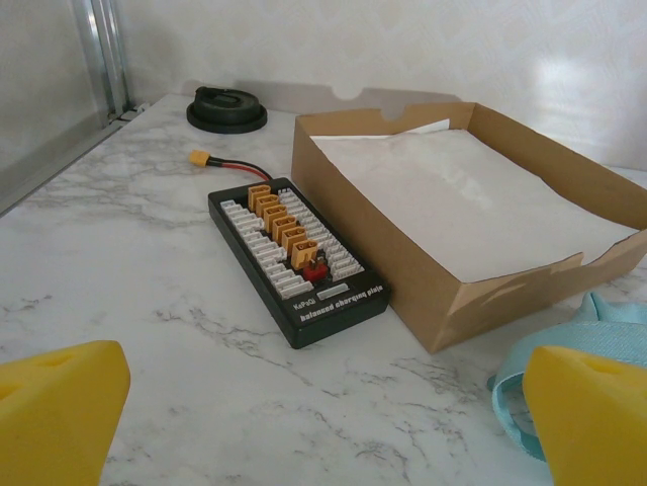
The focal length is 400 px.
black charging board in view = yes
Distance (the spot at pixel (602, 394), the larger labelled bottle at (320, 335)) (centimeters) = not in this picture
